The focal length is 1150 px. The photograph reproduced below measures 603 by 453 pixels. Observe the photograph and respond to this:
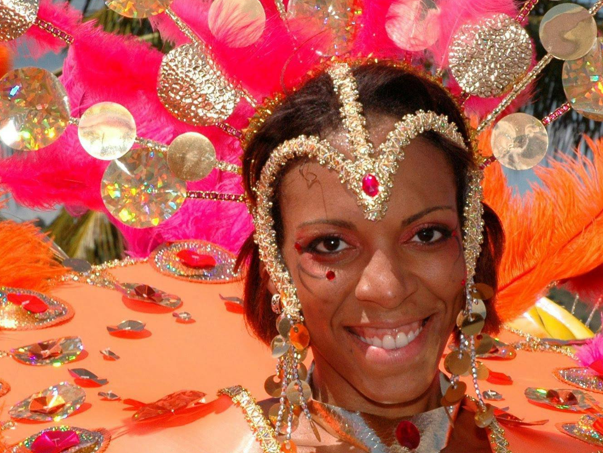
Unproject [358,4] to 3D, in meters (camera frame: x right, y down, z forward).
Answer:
(0.10, -0.40, 2.09)

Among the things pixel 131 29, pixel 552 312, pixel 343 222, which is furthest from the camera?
pixel 131 29

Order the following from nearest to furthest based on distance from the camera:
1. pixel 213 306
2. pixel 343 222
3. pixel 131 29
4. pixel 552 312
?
pixel 343 222, pixel 213 306, pixel 552 312, pixel 131 29

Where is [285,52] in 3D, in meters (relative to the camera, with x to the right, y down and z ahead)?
(-0.03, -0.31, 2.04)

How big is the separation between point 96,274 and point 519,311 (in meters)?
0.93

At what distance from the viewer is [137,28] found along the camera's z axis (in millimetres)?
10133

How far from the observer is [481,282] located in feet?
6.93

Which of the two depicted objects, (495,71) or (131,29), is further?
(131,29)

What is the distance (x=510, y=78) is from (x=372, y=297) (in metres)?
0.52

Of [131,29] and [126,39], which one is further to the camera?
[131,29]

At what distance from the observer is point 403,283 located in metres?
1.86

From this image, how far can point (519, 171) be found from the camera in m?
2.27

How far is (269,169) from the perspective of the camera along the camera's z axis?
78.0 inches

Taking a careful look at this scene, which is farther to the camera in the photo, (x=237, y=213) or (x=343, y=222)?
(x=237, y=213)

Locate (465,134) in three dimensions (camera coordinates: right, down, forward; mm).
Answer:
(292, -163, 2053)

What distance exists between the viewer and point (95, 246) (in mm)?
9381

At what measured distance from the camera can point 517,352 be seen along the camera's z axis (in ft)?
8.43

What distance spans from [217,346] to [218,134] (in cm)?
45

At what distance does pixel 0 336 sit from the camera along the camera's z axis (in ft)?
7.14

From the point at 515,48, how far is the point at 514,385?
2.42ft

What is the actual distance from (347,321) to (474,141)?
17.0 inches

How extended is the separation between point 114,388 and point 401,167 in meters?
0.65

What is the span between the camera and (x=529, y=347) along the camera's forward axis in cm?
259
